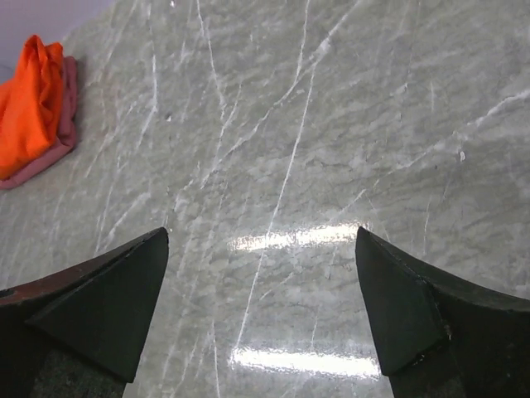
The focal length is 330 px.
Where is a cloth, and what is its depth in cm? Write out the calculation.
Position in the image: (31, 95)
Edges: (31, 36), (31, 160)
Size in the image = 160 − 36 = 124 px
Real size ≈ 21.1 cm
Depth = focal length × real size / size in the image = 330 × 21.1 / 124 = 56.2 cm
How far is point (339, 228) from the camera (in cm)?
30.5
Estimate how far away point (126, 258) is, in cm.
10.7
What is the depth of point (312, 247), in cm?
31.4
